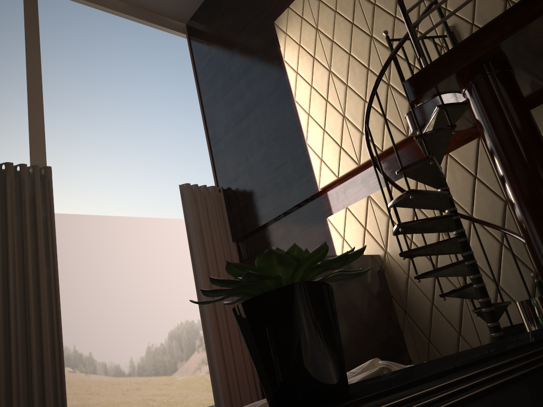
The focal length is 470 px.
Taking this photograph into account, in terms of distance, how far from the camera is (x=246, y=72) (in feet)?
21.2

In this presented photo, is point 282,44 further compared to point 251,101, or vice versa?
point 251,101

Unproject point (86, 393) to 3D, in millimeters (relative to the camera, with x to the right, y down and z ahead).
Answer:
(-2058, 2111, 5221)

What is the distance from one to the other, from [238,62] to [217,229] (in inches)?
92.8

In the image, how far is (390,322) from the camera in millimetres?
4271

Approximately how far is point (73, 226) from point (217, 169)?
6.84ft

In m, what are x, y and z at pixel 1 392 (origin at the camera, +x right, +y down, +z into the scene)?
(-2.36, 1.66, 4.12)

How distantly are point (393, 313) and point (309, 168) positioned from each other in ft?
6.24

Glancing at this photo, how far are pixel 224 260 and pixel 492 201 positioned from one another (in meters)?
3.55

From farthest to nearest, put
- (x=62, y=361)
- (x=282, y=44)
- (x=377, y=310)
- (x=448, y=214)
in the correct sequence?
(x=282, y=44)
(x=62, y=361)
(x=377, y=310)
(x=448, y=214)

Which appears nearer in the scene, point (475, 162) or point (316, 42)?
point (475, 162)

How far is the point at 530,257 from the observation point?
3.55 meters

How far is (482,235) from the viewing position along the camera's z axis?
3821mm

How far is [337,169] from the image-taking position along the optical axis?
5.05 m

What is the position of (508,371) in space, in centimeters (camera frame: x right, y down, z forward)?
(38, 27, 76)

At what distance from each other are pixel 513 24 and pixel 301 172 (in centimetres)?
305

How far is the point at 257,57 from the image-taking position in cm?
627

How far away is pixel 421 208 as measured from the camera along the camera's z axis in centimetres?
346

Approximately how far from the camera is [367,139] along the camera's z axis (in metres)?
3.70

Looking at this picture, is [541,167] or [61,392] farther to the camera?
[61,392]

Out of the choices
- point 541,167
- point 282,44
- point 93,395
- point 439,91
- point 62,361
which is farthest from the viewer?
point 282,44

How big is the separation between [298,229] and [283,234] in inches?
10.5

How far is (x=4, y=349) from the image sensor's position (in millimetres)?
4322
